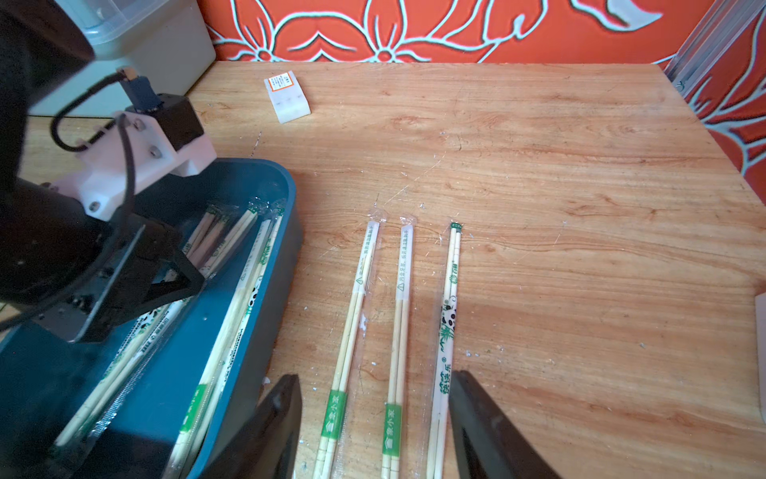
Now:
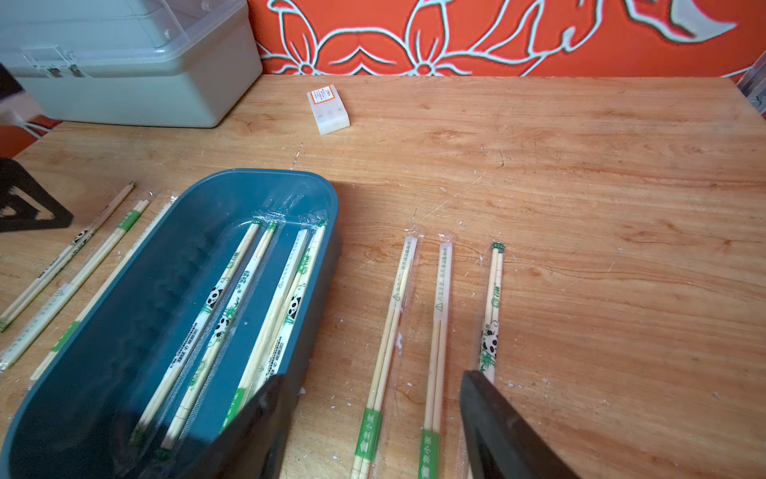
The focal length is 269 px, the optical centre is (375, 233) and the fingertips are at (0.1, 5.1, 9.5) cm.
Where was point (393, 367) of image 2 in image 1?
[357, 348]
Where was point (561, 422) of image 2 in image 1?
[513, 383]
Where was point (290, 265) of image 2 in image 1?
[253, 257]
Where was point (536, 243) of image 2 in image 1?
[491, 221]
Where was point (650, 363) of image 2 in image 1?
[589, 323]
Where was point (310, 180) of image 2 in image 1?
[269, 168]
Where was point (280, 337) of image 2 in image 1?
[241, 330]
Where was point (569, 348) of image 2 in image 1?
[520, 316]
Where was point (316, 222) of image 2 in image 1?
[277, 212]
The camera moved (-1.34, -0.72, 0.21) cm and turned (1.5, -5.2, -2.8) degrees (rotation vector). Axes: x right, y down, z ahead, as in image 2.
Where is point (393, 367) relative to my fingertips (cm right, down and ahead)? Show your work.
In image 1: (357, 348)
Lens distortion: small
Corrected for the turn = (357, 348) rotated by (-1.5, 5.2, 2.8) degrees = (376, 356)
Parallax in x = 376 - 393 = -17 px
Pixels from centre = 376 - 375 = 1 px
Depth = (focal length * move right - pixels from centre * move ahead) / parallax = (269 * (-1.34) - 1 * 0.21) / (-17) = (-360.46 - 0.21) / (-17) = -360.67 / (-17) = 21.2 cm
Right of the camera: about 1.4 cm
Down from the camera: about 9.8 cm
Offset = (right, down, depth) - fingertips = (1.4, 9.8, 21.2) - (0.1, 5.1, 9.5) = (1.3, 4.7, 11.7) cm
Would closing now pinch that exact spot? no
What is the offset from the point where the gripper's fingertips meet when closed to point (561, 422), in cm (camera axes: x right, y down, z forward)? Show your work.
In image 1: (513, 383)
Lens distortion: small
Corrected for the turn = (513, 383) rotated by (-1.5, 5.2, 2.8) degrees = (540, 408)
Parallax in x = 540 - 561 = -21 px
Pixels from centre = 540 - 375 = 165 px
Depth = (focal length * move right - pixels from centre * move ahead) / parallax = (269 * (-1.34) - 165 * 0.21) / (-21) = (-360.46 - 34.65) / (-21) = -395.11 / (-21) = 18.8 cm
Right of the camera: about 13.1 cm
Down from the camera: about 12.4 cm
Offset = (right, down, depth) - fingertips = (13.1, 12.4, 18.8) - (0.1, 5.1, 9.5) = (13.0, 7.3, 9.3) cm
Would closing now pinch that exact spot? no
